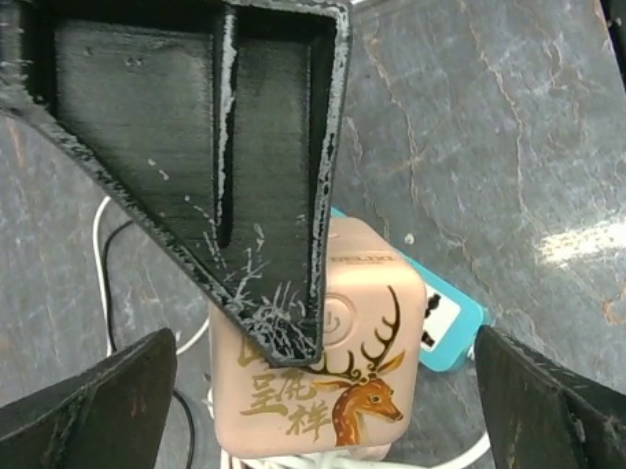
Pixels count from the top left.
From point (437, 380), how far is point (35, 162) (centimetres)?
Roughly 45.3 centimetres in a straight line.
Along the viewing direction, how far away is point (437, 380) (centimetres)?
The depth is 34.1 centimetres.
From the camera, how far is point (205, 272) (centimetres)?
About 11.9 centimetres.
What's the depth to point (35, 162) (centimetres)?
That's 55.8 centimetres.
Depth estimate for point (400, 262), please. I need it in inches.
Looks like 5.7 inches.
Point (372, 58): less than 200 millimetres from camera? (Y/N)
N
